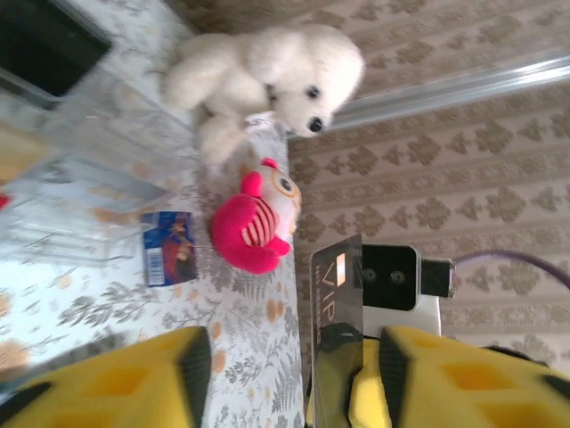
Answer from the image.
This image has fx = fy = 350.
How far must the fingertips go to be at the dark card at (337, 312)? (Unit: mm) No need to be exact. 36 mm.
